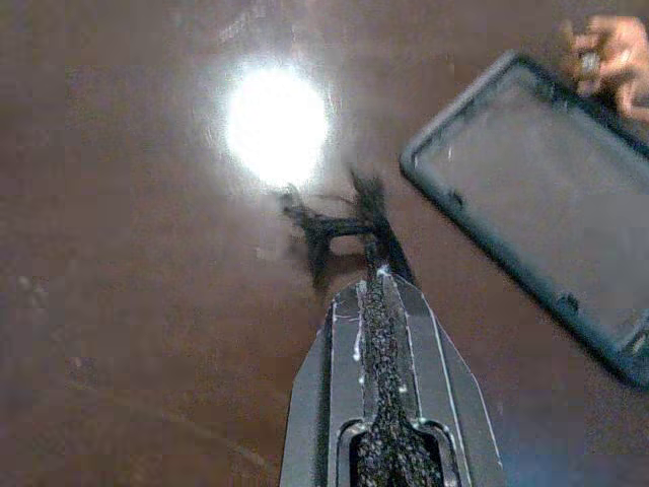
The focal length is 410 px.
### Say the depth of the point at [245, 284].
12.2 cm

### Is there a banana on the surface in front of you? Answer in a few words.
No, there isn't.

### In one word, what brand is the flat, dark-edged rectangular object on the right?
Unknown

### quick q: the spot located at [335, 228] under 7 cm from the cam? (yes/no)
No

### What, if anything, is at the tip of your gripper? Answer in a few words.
A dark, frayed-looking piece of material.

